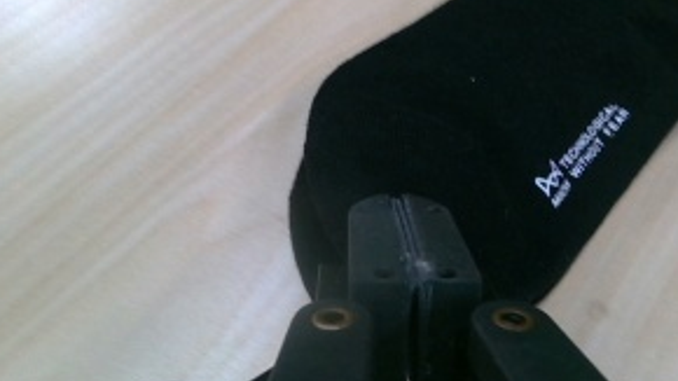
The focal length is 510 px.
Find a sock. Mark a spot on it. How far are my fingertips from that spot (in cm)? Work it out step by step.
Where the fingertips would meet: at (389, 239), depth ≈ 11.4 cm
Sock: at (501, 115), depth ≈ 16.2 cm
Ahead = object depth − fingertip depth = 16.2 − 11.4 = 4.8 cm
Right of the fingertips ≈ 4.0 cm
Down from the fingertips ≈ -3.6 cm
Distance = √(ahead² + right² + down²) = √(4.8² + 4.0² + (-3.6)²) = 7.2 cm
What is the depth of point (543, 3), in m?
0.186
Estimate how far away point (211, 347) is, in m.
0.134
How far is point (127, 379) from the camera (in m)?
0.129
